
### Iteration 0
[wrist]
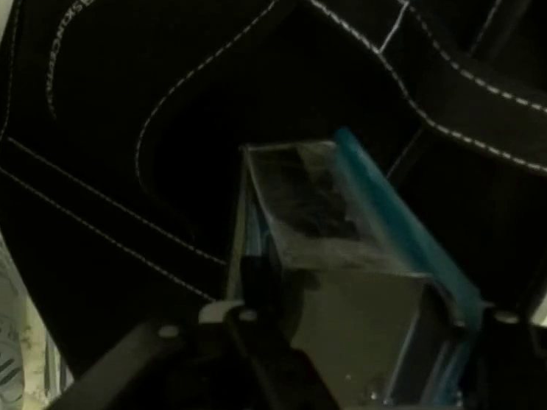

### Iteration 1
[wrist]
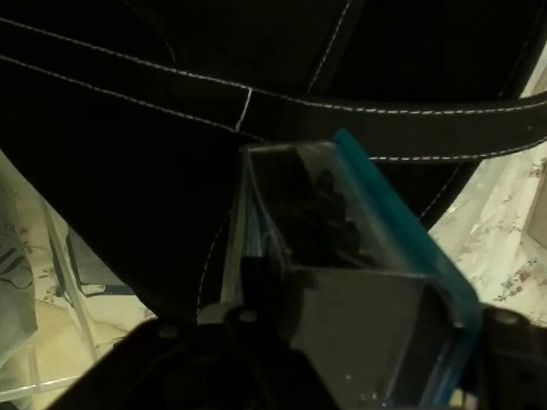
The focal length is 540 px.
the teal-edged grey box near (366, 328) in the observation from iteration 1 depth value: 14 centimeters.
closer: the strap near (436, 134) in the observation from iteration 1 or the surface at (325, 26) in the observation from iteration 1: The strap near (436, 134) in the observation from iteration 1.
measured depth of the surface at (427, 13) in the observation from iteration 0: 22 centimeters.
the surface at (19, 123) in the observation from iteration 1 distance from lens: 36 centimeters.
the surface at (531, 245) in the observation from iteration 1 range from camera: 111 centimeters.
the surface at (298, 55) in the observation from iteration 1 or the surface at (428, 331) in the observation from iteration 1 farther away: The surface at (298, 55) in the observation from iteration 1.
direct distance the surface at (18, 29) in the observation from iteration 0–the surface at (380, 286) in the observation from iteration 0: 33 centimeters.
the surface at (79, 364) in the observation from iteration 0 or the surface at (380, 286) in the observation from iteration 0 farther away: The surface at (79, 364) in the observation from iteration 0.
